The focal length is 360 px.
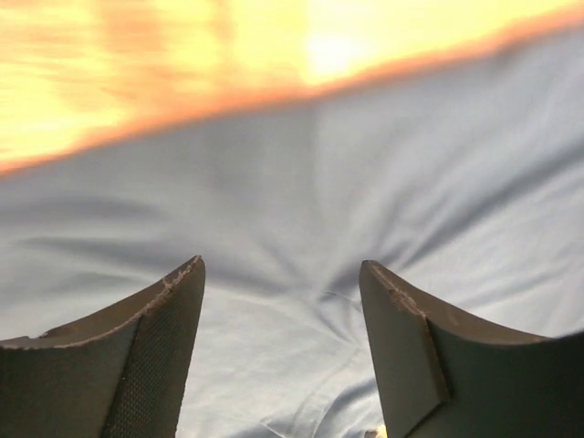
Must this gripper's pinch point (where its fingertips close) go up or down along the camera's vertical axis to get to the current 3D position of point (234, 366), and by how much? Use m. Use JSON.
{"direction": "down", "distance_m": 0.092}

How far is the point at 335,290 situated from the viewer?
0.851 ft

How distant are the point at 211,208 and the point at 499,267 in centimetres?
23.5

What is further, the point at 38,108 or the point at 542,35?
the point at 542,35

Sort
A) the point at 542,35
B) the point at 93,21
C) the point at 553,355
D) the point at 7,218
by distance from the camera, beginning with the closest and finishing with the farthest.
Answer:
the point at 553,355 → the point at 93,21 → the point at 7,218 → the point at 542,35

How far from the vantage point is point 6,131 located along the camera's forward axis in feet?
0.552

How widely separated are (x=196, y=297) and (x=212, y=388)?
0.175m

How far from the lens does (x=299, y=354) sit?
281 millimetres

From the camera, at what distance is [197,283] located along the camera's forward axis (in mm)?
136

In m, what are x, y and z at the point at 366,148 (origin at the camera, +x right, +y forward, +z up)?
(0.044, 0.214, 0.043)

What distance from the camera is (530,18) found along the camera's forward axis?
0.203 metres

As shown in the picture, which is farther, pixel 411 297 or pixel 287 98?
pixel 287 98

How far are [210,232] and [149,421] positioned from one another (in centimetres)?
13.6

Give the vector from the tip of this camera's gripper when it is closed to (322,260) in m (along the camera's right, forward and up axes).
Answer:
(0.024, 0.095, -0.009)

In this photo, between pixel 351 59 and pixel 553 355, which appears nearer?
pixel 553 355

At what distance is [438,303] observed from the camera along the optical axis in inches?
3.73

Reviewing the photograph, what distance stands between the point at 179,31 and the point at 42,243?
0.135 m

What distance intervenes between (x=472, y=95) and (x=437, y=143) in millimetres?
34

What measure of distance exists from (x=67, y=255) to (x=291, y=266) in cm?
13.4

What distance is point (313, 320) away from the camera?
0.268 metres

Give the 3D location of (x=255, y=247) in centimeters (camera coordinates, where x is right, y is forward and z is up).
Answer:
(-2.4, 22.8, -1.7)

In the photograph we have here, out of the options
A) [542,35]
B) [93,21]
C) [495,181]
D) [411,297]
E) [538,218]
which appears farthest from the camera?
[538,218]

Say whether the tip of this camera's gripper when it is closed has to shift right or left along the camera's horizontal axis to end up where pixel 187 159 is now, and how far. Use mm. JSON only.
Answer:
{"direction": "left", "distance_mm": 53}

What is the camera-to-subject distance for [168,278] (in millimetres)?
118

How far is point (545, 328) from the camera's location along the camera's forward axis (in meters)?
0.345

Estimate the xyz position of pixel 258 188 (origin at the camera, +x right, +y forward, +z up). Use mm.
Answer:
(-20, 210, 19)

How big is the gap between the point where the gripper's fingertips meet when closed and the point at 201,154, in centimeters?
8.4
